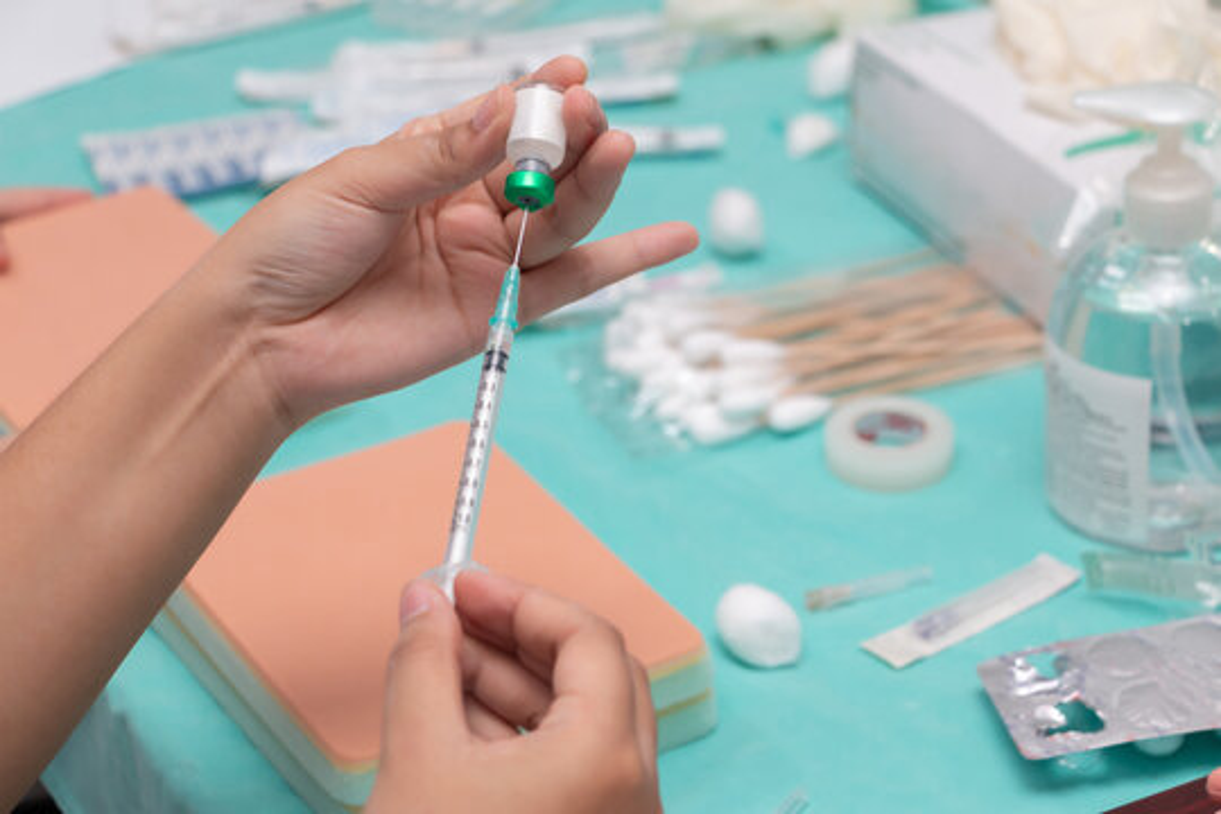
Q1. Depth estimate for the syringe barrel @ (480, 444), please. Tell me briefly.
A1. About 0.716 metres from the camera.

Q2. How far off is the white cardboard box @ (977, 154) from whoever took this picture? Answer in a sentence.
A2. It's roughly 0.952 metres from the lens.

